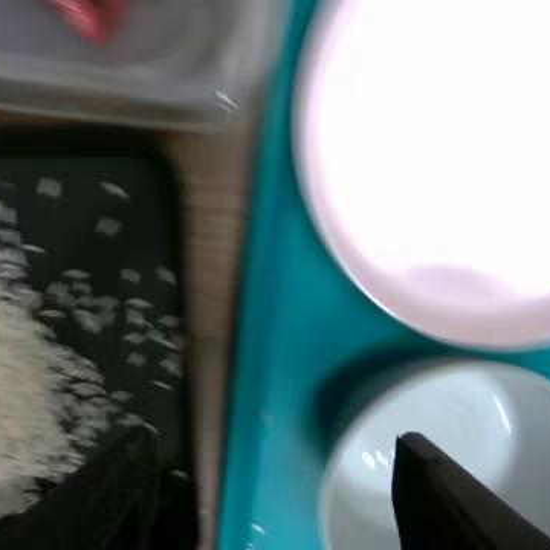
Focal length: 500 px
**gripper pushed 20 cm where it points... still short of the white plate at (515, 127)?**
No.

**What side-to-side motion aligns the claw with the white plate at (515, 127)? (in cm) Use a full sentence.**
The TCP must translate sideways to align with the white plate at (515, 127), by 10.6 cm right.

